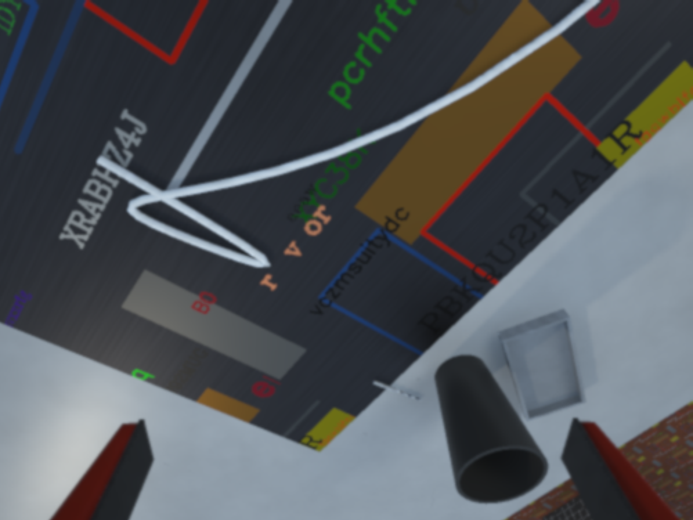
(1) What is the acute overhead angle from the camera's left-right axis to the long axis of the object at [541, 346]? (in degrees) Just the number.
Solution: 68
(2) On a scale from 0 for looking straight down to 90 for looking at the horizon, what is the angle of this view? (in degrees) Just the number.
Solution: 32
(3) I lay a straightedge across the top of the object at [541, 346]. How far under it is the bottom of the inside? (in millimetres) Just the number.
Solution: 8
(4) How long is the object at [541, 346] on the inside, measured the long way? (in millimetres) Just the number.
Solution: 103
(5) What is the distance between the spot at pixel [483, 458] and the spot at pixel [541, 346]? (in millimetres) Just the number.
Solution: 104
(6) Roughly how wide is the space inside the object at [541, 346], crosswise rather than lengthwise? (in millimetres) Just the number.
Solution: 49
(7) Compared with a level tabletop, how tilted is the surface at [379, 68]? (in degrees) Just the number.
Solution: 0
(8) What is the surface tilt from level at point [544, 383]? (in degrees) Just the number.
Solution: 0
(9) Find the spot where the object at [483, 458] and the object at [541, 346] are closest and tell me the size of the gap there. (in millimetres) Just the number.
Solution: 16
